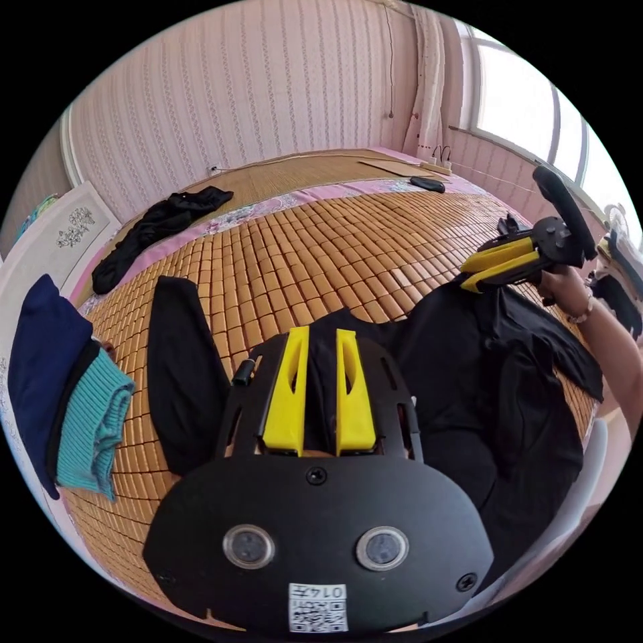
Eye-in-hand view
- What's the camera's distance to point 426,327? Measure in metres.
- 0.251 m.
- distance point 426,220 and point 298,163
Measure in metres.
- 0.865 m.
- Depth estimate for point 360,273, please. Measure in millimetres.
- 315 mm.
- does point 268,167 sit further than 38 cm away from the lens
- Yes.
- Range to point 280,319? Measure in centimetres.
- 26.8 cm.
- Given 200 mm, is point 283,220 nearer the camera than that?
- No.
